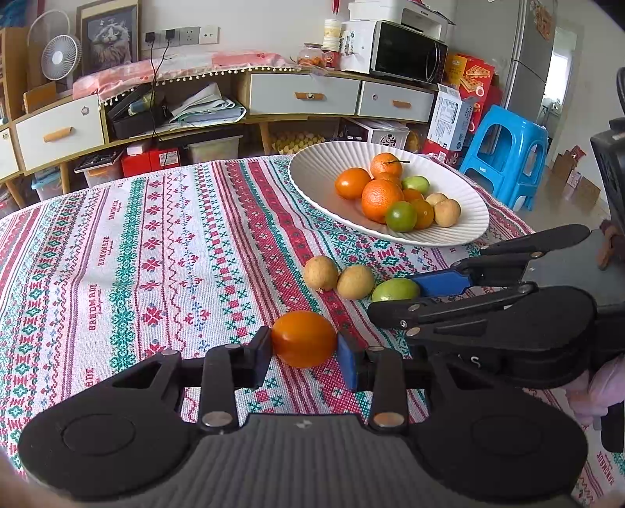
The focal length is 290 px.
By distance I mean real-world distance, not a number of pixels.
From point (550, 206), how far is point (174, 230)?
6.892 feet

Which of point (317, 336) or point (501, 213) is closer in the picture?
point (317, 336)

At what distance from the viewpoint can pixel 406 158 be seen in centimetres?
34.4

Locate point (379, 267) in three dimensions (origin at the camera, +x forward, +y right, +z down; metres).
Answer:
(0.239, 0.064, 0.000)

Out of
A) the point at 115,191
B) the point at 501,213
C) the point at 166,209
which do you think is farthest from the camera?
the point at 501,213

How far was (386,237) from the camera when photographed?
201mm

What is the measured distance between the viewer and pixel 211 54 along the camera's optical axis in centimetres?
82.9

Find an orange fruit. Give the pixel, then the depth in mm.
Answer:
(304, 338), 142 mm

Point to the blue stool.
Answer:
[504, 152]

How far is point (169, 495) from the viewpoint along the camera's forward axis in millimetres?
35

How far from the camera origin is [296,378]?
157 millimetres

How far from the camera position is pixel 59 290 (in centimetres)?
17.3

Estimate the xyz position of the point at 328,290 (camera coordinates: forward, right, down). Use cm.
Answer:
(20.7, 1.7, 1.6)

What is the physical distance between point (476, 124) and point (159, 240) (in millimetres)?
1555

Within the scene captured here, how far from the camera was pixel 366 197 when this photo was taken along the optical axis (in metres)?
0.258

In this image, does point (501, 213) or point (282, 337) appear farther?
point (501, 213)

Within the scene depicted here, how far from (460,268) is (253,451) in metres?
0.167

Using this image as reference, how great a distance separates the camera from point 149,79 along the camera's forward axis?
728 mm

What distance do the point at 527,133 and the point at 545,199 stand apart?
0.848 meters

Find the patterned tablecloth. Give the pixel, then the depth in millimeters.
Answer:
[164, 250], 227 millimeters
